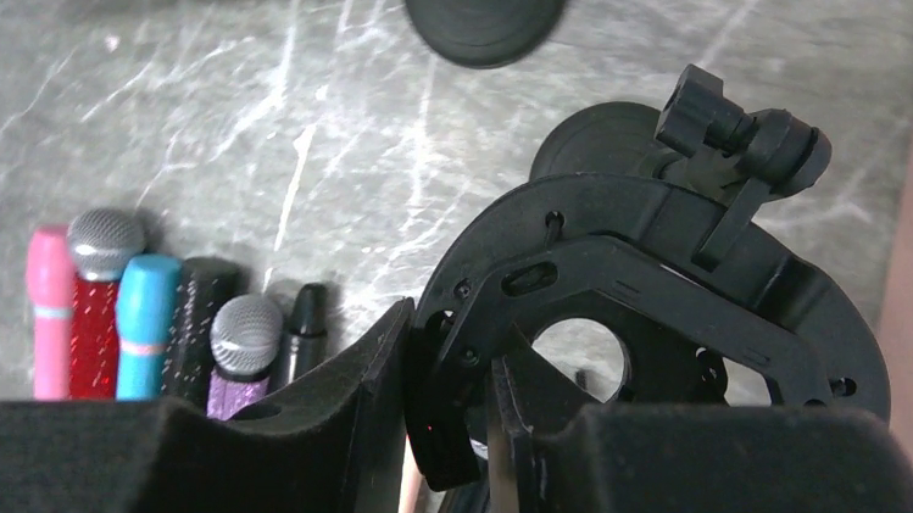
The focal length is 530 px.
1. Relative to the hand, does the pink microphone at (48, 261) fall on the left or right?
Options: right | left
left
2. How far am I from the red glitter microphone at (105, 230), measured at the fingertips?
Options: 35.9 centimetres | 17.6 centimetres
35.9 centimetres
3. How much more must the gripper move forward for its fingers to be level with the pink microphone at (48, 261)?
Options: 35.7 centimetres | 16.8 centimetres
16.8 centimetres
